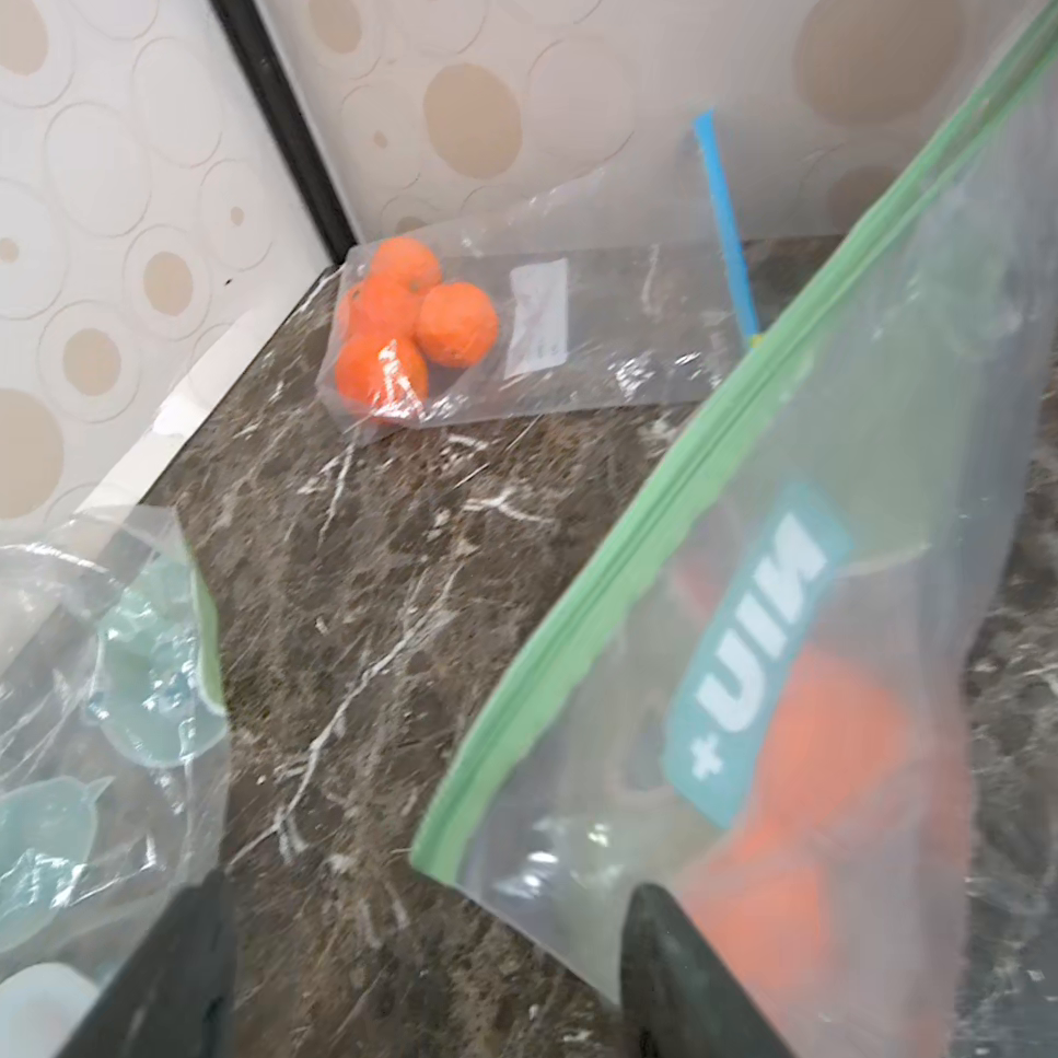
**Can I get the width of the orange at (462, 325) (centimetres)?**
The physical width of the orange at (462, 325) comes out to 6.7 cm.

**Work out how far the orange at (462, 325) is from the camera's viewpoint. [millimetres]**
The distance from the camera to the orange at (462, 325) is 589 mm.

